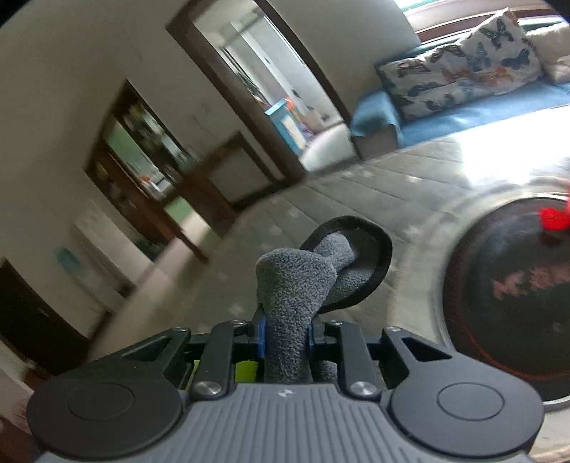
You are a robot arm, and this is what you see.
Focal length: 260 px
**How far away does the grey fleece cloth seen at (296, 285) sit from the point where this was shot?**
12.0 centimetres

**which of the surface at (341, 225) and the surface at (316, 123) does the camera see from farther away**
the surface at (316, 123)

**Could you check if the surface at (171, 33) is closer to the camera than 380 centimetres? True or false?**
true

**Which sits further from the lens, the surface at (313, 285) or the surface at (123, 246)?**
the surface at (123, 246)

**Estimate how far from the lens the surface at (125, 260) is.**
335.6 centimetres

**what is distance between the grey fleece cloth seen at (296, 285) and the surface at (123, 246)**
401.5 centimetres

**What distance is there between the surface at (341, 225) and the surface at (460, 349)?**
14.6 centimetres

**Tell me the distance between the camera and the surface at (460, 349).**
17.0 centimetres

